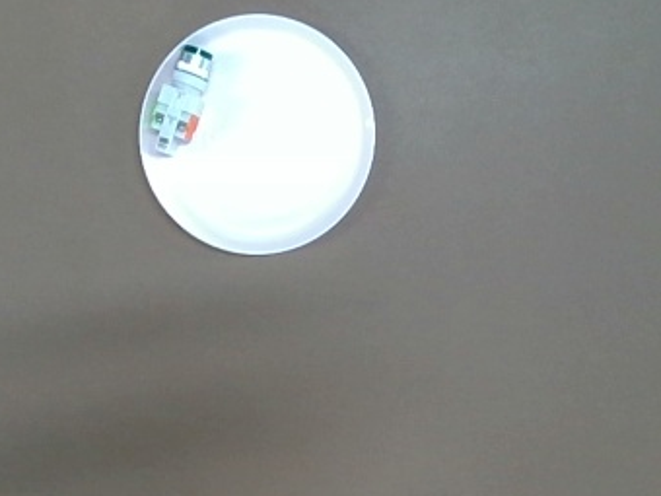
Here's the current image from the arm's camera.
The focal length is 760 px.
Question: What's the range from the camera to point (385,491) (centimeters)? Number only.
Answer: 64.2

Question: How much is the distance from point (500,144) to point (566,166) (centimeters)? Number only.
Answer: 5.6

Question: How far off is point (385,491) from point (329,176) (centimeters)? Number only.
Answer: 27.3

